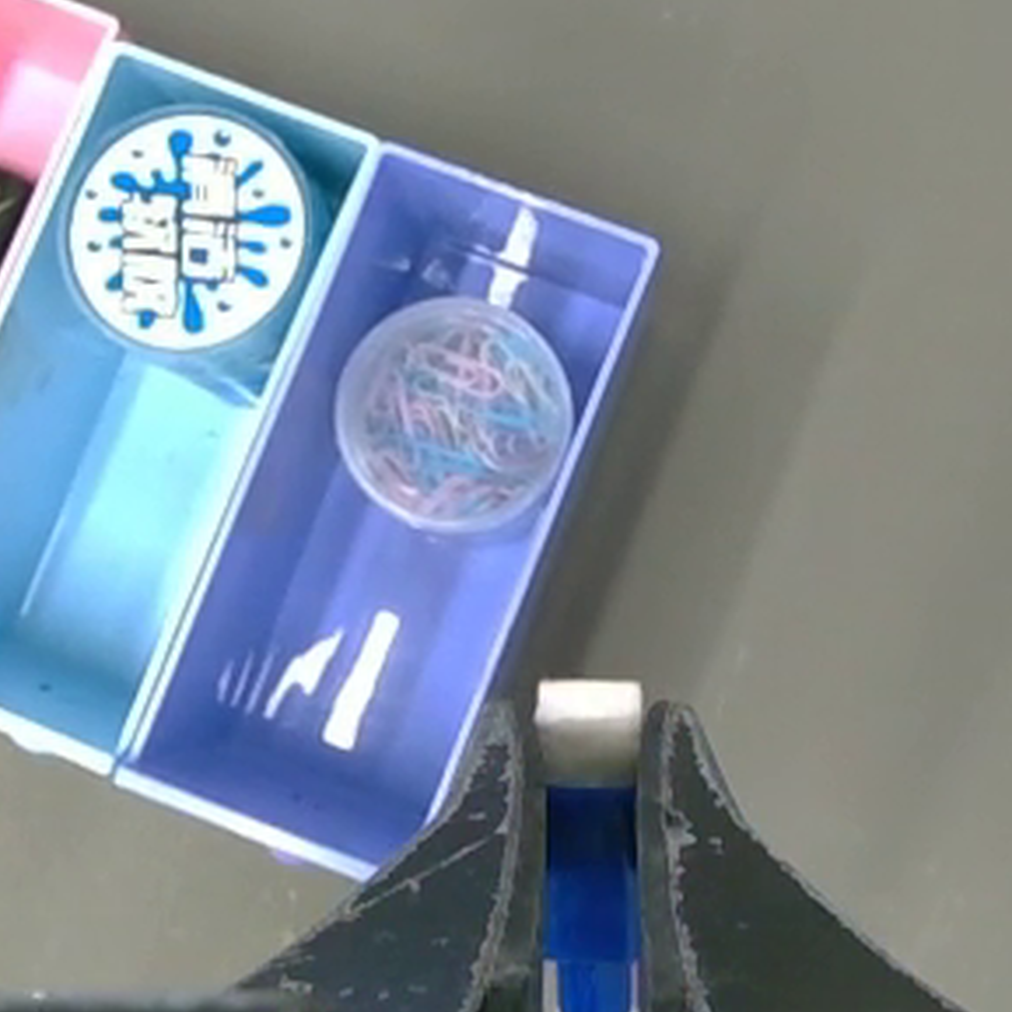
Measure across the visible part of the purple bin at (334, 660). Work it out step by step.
Actual size ~ 16.9 cm
Edges: (259, 843), (524, 195)
Size in pixels = sqrt((524 - 259)**2 + (843 - 195)**2) = 700 px
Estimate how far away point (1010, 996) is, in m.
0.383
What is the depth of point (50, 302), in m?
0.356
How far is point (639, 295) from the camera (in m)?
0.332
